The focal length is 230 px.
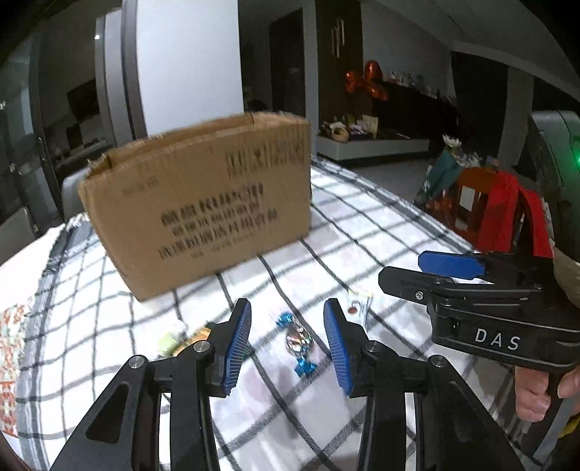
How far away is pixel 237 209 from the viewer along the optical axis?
22.2 centimetres

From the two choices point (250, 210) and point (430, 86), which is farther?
point (430, 86)

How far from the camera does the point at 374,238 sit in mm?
301

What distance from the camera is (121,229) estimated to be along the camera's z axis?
162 millimetres

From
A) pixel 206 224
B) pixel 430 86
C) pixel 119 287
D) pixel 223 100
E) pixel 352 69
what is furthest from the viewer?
pixel 430 86

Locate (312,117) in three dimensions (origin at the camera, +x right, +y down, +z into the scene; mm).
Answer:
(273, -1414, 2428)

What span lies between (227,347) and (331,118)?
273.2 cm

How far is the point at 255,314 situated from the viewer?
21.0 cm

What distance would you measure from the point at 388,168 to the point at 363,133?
0.645 m

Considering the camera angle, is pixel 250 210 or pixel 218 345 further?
pixel 250 210

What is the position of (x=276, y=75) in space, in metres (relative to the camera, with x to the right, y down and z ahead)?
(-0.197, -2.397, 2.751)

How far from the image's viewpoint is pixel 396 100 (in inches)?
94.72

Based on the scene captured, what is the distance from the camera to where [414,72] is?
2.409 meters

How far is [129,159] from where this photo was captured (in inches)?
9.53

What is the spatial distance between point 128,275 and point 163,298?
0.052 m

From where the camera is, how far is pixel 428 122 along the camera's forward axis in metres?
2.798

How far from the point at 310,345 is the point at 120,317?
21.7 centimetres

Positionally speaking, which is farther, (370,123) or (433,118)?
(433,118)

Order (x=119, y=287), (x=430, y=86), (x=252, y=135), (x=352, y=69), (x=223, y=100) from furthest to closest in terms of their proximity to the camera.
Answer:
(x=430, y=86) → (x=352, y=69) → (x=223, y=100) → (x=119, y=287) → (x=252, y=135)

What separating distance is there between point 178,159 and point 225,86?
1271 mm

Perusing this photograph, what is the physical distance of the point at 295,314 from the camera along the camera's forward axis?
209 millimetres

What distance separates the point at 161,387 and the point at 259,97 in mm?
3791

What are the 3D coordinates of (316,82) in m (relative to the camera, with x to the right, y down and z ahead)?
(0.297, -1.737, 2.111)
